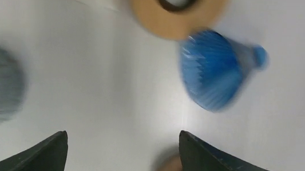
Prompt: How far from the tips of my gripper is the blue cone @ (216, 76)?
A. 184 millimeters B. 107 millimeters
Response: A.

